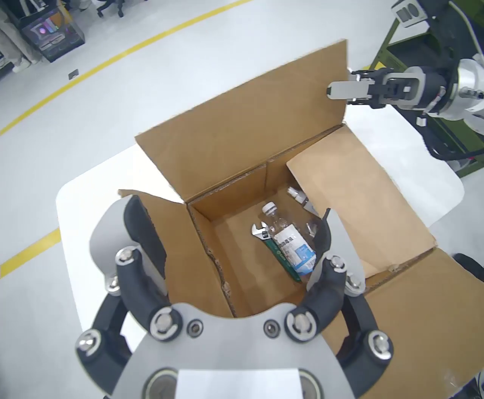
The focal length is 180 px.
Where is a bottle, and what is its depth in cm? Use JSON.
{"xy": [284, 233], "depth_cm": 35.7}
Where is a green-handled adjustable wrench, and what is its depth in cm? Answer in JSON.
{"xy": [261, 233], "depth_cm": 40.4}
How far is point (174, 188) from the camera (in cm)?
28.2
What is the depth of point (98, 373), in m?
0.054
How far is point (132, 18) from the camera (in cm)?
188.2
